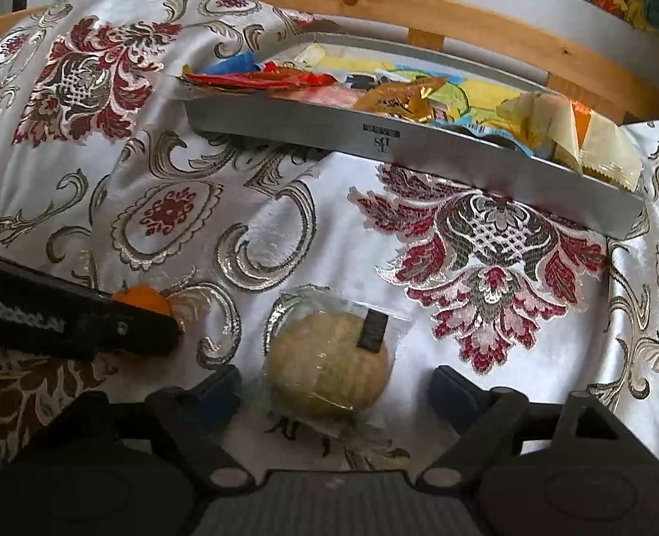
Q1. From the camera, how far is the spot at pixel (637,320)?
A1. 15.0 centimeters

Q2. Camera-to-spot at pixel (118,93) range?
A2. 25.0 centimeters

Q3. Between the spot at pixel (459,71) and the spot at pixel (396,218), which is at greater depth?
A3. the spot at pixel (459,71)

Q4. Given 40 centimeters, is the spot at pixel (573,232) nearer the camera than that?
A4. yes

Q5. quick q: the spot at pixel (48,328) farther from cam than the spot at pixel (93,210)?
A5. no

